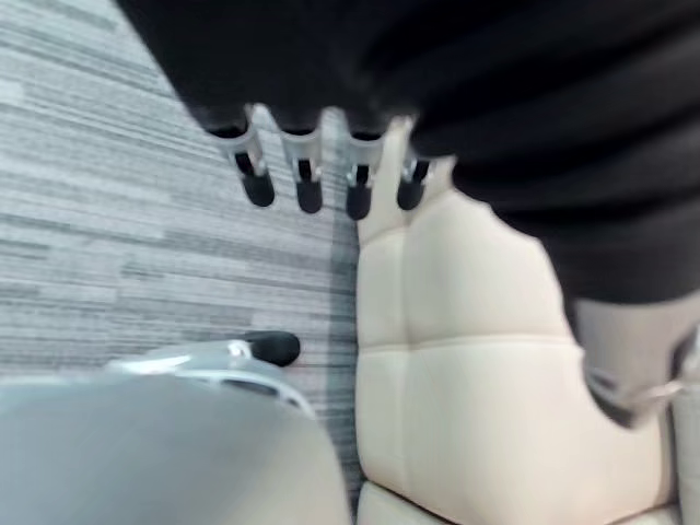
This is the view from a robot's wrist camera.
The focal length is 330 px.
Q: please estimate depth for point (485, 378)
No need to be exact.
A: 34 cm
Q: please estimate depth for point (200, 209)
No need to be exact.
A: 58 cm
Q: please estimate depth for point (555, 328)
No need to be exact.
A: 36 cm
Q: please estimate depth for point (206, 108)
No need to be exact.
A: 8 cm
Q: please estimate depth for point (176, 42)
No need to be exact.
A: 6 cm
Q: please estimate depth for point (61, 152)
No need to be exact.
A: 50 cm
